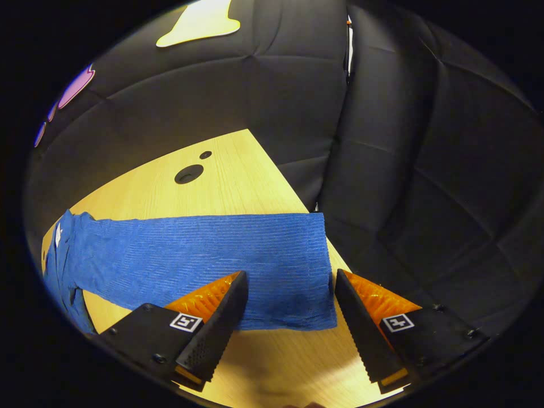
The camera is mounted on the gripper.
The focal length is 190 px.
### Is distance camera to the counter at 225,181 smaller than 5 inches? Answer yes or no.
No.

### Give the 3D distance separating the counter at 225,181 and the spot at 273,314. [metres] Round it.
0.21 metres.

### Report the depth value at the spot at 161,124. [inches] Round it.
12 inches.

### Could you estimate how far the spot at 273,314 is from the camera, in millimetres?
118 millimetres.

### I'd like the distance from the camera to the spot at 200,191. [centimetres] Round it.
25 centimetres.

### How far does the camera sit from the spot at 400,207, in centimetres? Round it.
46 centimetres.

